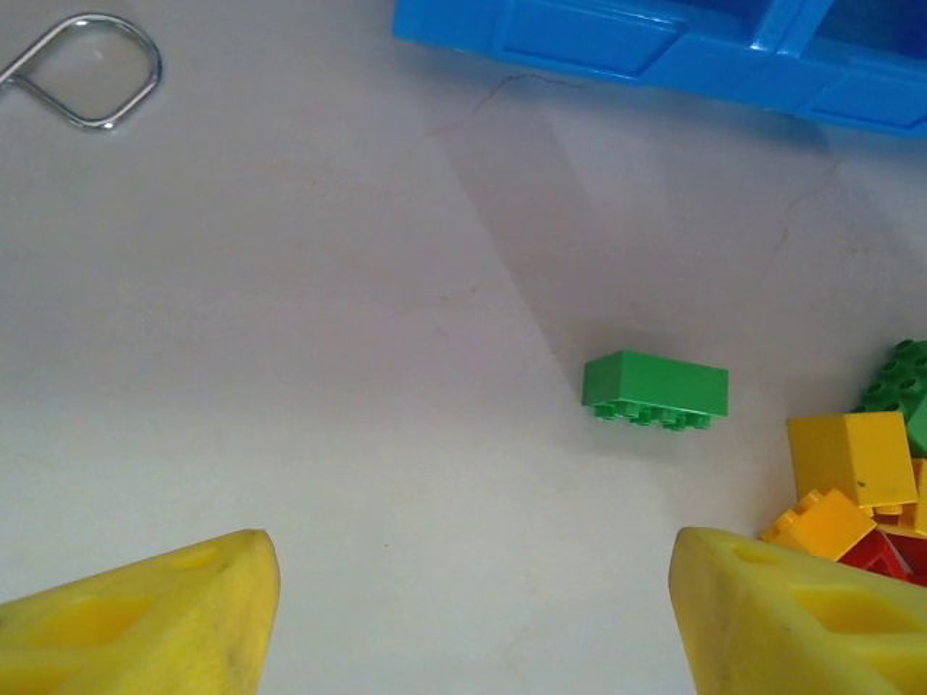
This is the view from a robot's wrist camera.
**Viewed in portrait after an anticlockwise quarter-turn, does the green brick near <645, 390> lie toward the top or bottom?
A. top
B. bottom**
A.

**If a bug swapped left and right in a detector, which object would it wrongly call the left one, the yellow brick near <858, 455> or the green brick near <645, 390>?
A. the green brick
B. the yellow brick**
B.

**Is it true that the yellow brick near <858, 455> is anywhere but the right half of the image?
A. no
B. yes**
A.

